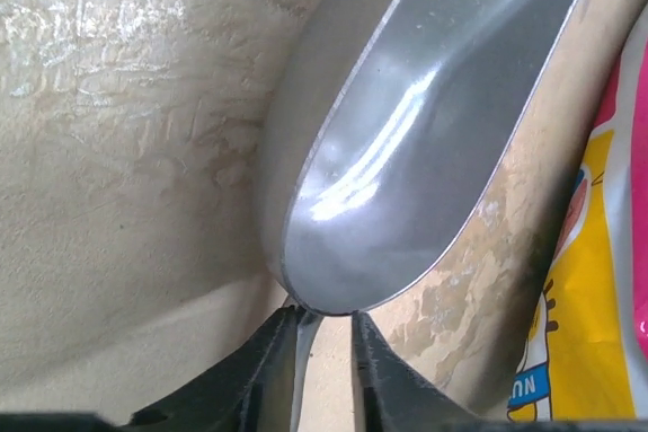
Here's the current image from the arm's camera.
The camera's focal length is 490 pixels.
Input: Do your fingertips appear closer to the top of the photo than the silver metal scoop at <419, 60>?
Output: No.
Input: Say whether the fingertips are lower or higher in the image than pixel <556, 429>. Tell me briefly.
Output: The fingertips are higher in the image.
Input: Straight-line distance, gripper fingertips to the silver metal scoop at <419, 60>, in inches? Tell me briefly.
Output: About 3.7 in.
